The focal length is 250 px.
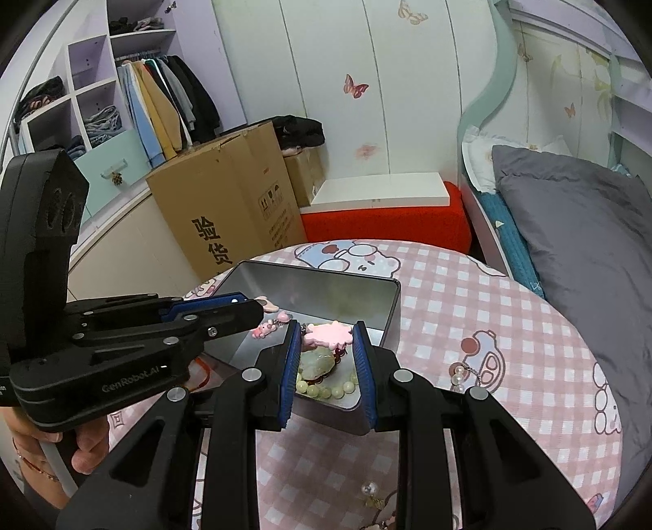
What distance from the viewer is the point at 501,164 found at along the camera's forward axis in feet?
2.60

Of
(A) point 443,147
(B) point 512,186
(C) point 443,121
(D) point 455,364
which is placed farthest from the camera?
(A) point 443,147

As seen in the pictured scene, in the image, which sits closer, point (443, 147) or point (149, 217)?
point (149, 217)

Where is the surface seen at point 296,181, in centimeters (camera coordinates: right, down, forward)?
(-13.0, -37.2, 106.5)

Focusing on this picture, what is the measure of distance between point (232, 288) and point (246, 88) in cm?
135.0

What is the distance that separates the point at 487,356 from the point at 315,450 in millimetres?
153

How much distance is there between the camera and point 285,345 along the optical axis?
9.7 cm

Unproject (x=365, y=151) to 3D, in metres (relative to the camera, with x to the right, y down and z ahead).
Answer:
(0.209, -0.597, 1.222)

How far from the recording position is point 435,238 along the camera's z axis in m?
1.05

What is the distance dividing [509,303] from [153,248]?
3.580 ft

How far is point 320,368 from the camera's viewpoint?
0.18 m

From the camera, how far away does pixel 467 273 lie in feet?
0.77

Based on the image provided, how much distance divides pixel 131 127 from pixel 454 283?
1.24 meters

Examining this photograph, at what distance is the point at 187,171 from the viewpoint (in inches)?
26.69

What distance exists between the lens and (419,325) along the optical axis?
20.7 cm

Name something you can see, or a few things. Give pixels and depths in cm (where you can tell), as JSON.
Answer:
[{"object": "pink checked cloth", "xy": [448, 293], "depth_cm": 22.3}, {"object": "flat pink cloud-shaped charm", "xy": [330, 332], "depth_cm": 12.3}, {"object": "pale green bead bracelet", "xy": [322, 389]}, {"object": "silver metal box", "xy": [391, 310]}, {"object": "pink bunny charm", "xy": [265, 328]}]

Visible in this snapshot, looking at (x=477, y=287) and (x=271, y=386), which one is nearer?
(x=271, y=386)

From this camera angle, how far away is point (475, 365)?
0.16 metres
